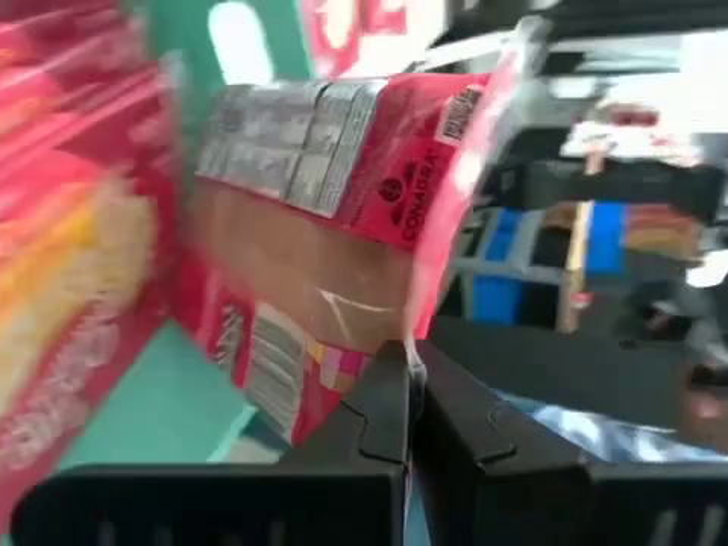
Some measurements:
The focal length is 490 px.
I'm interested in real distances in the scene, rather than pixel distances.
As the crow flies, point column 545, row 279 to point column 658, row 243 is 127.0 centimetres.
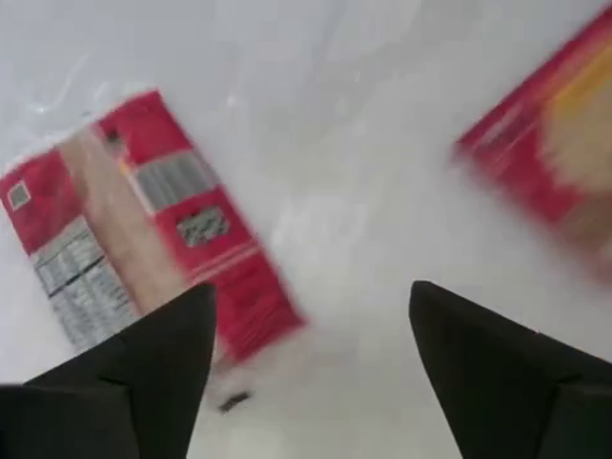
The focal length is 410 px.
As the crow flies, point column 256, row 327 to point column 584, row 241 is 16.3 centimetres.
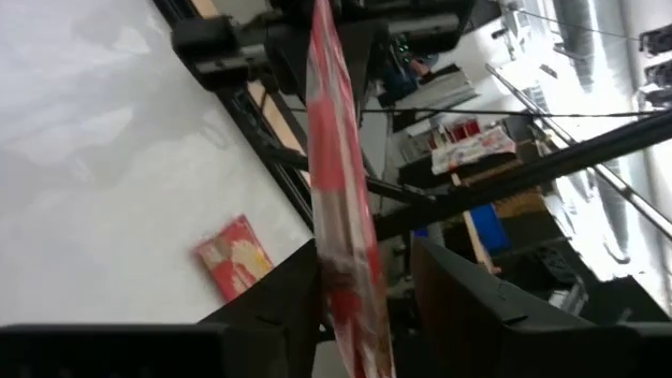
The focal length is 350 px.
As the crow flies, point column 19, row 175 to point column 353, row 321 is 31.1 centimetres.
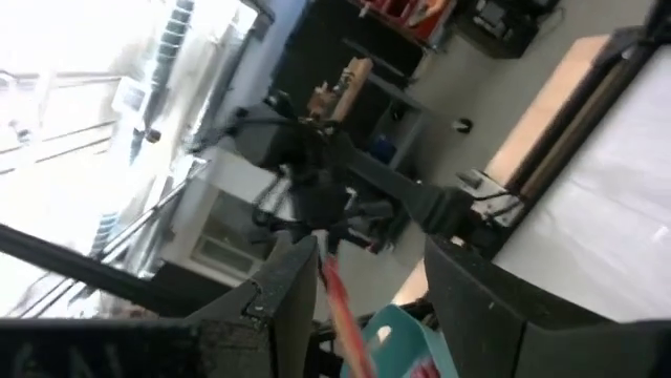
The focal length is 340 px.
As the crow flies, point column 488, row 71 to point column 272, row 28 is 268.1 centimetres.
